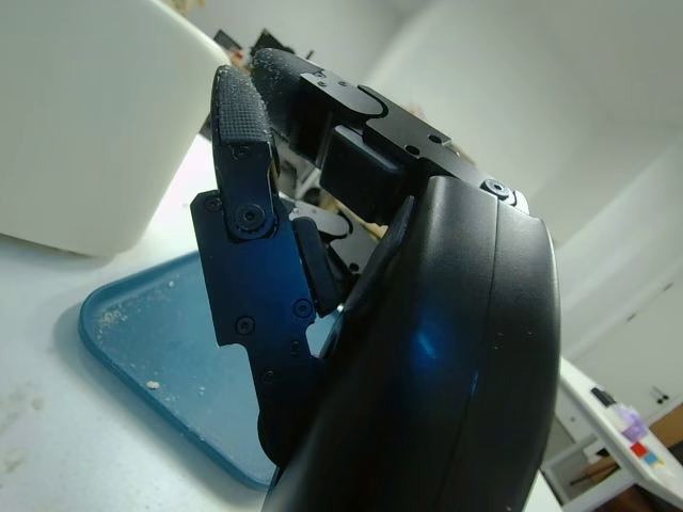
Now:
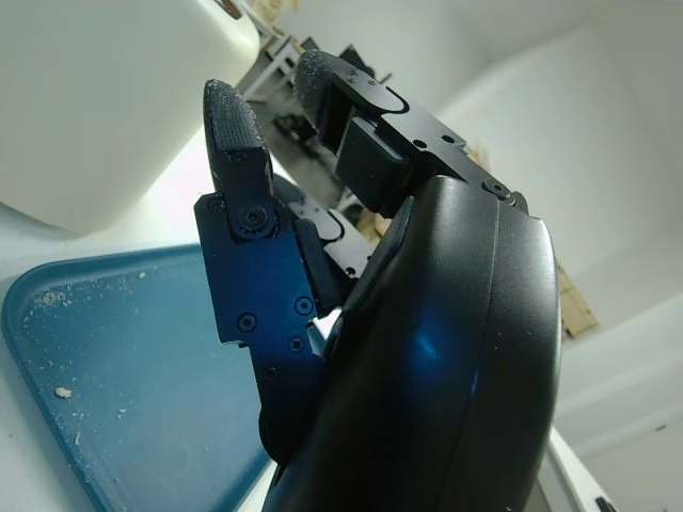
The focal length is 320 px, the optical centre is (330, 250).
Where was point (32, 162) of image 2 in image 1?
[57, 205]
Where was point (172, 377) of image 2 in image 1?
[227, 356]
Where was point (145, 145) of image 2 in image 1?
[152, 166]
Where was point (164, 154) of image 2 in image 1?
[168, 170]
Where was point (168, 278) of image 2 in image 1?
[191, 281]
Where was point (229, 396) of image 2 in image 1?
hidden
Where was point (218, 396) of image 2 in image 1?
hidden
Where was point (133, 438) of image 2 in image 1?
[218, 407]
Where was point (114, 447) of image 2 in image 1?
[206, 416]
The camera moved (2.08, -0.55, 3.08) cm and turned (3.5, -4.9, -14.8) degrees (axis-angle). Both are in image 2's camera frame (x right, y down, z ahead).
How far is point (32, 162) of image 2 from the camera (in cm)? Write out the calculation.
Same point in image 1: (57, 205)
Lens distortion: small
Without the rotation = (57, 205) rotated by (-3.5, 4.9, 14.8) degrees = (120, 167)
Shift in x = 120 - 32 = 88 px
Pixels from centre = 120 - 330 = -210 px
Depth = (focal length · move right - pixels from centre · move ahead) / shift = (320 · 2.08 - (-210) · 3.08) / 88 = (665.6 - (-646.8)) / 88 = 1312.4 / 88 = 14.9 cm
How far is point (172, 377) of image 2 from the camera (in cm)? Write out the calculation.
Same point in image 1: (227, 356)
Lens distortion: small
Without the rotation = (227, 356) rotated by (-3.5, 4.9, 14.8) degrees = (229, 348)
Shift in x = 229 - 172 = 57 px
Pixels from centre = 229 - 330 = -101 px
Depth = (focal length · move right - pixels from centre · move ahead) / shift = (320 · 2.08 - (-101) · 3.08) / 57 = (665.6 - (-311.08)) / 57 = 976.68 / 57 = 17.1 cm
